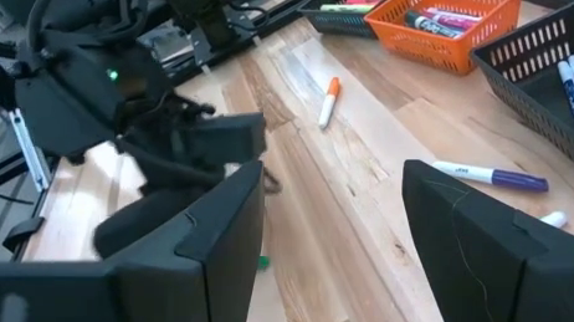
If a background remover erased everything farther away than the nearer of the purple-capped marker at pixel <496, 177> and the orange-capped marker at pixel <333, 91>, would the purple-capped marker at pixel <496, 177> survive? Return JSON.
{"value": "yes"}
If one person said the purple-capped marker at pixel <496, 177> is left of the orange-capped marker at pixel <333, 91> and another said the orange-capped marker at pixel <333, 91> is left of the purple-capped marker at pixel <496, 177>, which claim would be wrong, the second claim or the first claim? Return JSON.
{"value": "the first claim"}
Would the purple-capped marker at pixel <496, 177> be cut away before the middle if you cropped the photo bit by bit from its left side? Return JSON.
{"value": "no"}
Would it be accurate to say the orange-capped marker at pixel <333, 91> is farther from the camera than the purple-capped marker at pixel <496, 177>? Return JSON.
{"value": "yes"}
